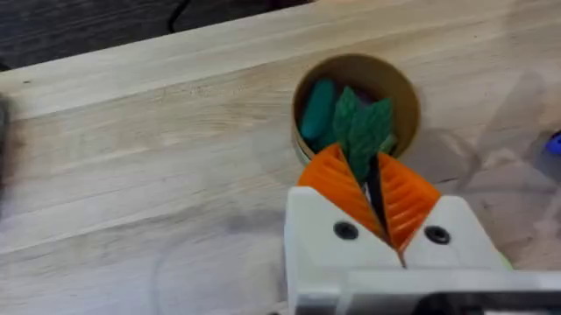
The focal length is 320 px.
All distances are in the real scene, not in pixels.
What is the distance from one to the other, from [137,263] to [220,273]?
0.109 meters

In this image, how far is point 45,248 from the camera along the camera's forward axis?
420 millimetres

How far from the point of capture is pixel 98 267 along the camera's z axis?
0.409 meters

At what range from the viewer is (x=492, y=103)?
493 millimetres

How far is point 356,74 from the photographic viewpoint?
45.3 centimetres

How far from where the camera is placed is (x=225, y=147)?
1.552 feet

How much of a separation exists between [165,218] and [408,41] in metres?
0.484

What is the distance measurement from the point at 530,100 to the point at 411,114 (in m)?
0.254

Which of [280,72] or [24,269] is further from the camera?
[280,72]

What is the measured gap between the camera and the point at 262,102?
1.648 ft

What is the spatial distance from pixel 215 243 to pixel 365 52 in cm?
39.1

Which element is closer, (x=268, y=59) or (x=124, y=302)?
(x=124, y=302)

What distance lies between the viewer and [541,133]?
0.472 m

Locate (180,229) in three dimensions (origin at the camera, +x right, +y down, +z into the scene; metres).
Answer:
(-0.131, 0.092, 0.426)

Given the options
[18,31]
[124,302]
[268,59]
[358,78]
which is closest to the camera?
[124,302]

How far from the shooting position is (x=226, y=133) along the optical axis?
0.482m

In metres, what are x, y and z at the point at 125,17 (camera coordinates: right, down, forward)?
(-0.821, -0.772, 1.721)

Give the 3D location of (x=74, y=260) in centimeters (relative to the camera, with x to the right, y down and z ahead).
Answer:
(-26.3, 12.9, 41.3)

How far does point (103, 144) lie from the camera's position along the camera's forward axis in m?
0.478

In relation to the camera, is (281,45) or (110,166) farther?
(281,45)

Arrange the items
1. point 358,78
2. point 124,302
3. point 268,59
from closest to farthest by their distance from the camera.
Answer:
1. point 124,302
2. point 358,78
3. point 268,59

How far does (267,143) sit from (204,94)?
13.4 cm

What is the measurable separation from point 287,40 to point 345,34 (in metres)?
0.103
